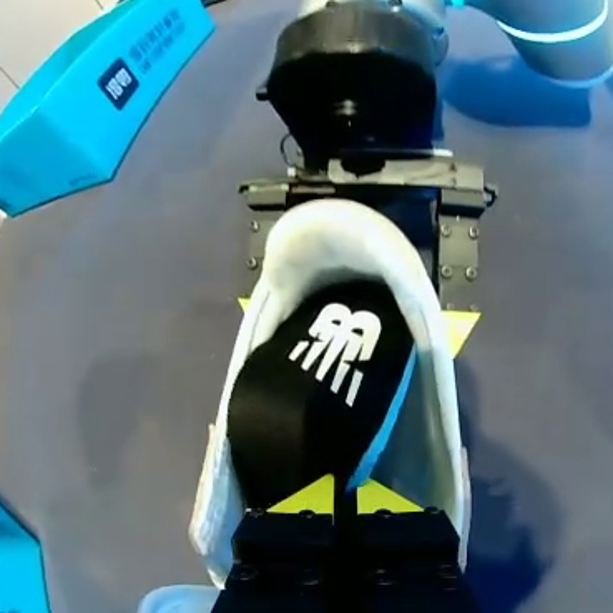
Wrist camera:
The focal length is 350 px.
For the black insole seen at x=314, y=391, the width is 5.1 cm.
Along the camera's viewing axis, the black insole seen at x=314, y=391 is 10.8 cm out.
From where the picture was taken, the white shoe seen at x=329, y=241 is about 10.2 cm away.
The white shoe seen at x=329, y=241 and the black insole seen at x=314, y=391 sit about 4.6 cm from each other.
